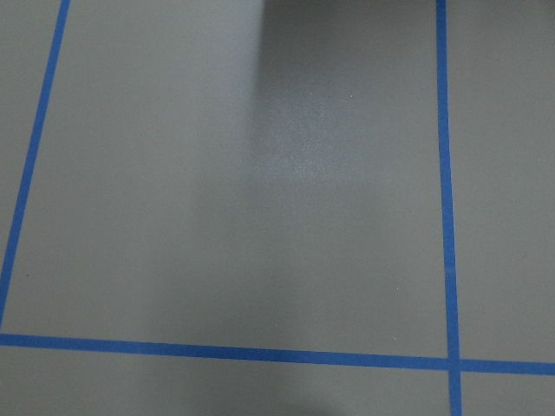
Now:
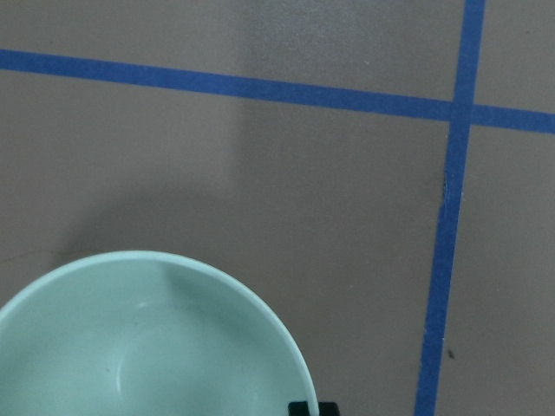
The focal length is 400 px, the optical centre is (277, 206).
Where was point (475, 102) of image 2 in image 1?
[461, 357]
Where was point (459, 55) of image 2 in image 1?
[447, 329]
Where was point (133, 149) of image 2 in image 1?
[263, 401]
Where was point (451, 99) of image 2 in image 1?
[446, 356]
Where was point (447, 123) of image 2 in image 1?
[446, 372]
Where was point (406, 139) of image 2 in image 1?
[424, 383]
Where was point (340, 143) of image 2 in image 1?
[385, 388]
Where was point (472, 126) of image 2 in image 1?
[461, 372]
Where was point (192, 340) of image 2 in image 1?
out of view
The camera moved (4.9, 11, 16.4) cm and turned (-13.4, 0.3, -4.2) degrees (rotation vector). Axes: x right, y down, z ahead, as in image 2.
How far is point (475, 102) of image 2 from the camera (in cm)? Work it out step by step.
Same point in image 1: (461, 357)
Lens distortion: small
Corrected for the turn = (461, 357) rotated by (13.4, -0.3, 4.2) degrees = (440, 269)
Disparity in y = 269 - 102 = 167 px
Pixels from centre = 269 - 206 = 63 px
Depth = (focal length * move down - pixels from centre * move ahead) / disparity = (400 * 11 - 63 * 16.4) / 167 = (4400 - 1033.2) / 167 = 3366.8 / 167 = 20.2 cm
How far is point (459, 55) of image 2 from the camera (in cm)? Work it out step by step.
Same point in image 1: (447, 329)
Lens distortion: small
Corrected for the turn = (447, 329) rotated by (13.4, -0.3, 4.2) degrees = (431, 243)
Disparity in y = 243 - 55 = 188 px
Pixels from centre = 243 - 206 = 37 px
Depth = (focal length * move down - pixels from centre * move ahead) / disparity = (400 * 11 - 37 * 16.4) / 188 = (4400 - 606.8) / 188 = 3793.2 / 188 = 20.2 cm
